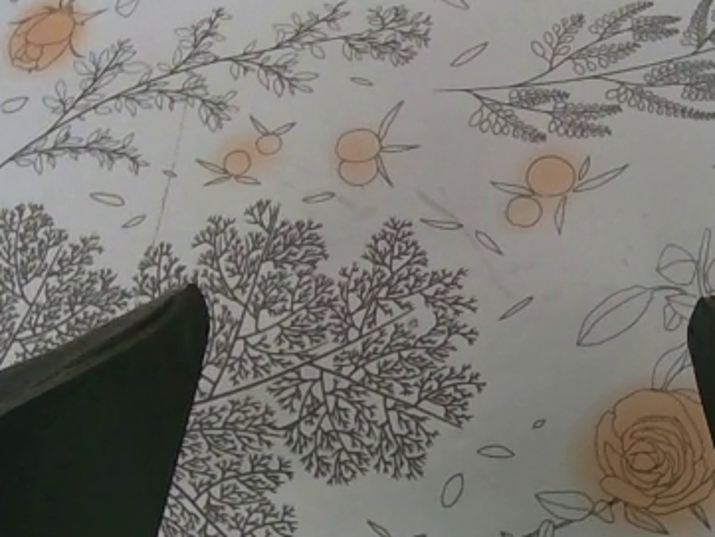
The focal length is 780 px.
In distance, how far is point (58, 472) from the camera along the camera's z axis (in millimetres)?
104

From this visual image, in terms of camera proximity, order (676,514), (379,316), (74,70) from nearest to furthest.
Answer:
1. (676,514)
2. (379,316)
3. (74,70)

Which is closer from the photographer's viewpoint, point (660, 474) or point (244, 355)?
point (660, 474)

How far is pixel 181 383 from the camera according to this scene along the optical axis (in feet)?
0.48

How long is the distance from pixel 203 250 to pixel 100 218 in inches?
1.10

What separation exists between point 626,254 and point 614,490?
52 mm

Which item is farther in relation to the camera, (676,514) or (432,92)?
(432,92)

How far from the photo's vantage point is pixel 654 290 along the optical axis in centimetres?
17.1

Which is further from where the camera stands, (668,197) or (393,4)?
(393,4)

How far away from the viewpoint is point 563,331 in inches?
6.80

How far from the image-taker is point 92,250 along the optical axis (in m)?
0.20

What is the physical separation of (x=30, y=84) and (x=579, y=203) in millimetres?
144

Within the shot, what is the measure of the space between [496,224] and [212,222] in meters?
0.07

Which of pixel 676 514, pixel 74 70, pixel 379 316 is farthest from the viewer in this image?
pixel 74 70

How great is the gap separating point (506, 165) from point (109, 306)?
0.10m

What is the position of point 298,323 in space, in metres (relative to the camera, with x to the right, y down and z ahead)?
(-0.013, 0.012, 0.183)

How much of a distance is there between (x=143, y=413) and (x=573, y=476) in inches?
3.54

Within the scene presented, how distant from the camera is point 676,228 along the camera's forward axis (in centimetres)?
17.4

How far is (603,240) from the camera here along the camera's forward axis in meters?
0.18

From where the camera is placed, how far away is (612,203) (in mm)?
178

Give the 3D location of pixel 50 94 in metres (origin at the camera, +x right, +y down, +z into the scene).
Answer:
(-0.079, -0.045, 0.209)

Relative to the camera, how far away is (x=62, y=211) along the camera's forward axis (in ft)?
0.66

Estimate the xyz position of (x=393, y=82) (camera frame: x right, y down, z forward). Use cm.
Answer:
(0.9, -4.7, 19.4)
